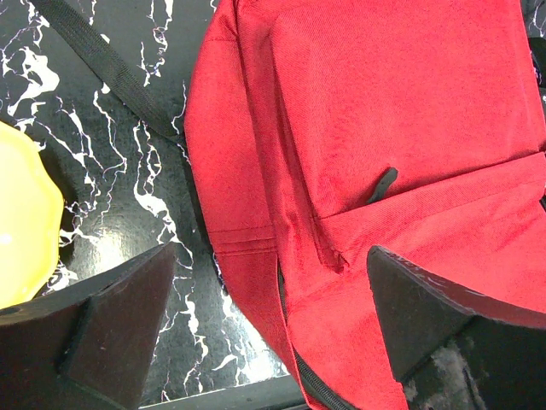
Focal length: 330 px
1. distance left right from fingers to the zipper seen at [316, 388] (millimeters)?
35 mm right.
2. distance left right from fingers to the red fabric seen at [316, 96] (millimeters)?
29 mm right.
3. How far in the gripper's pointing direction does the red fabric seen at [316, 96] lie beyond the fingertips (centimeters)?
12.2 cm.
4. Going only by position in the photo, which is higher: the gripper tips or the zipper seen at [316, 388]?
The gripper tips.
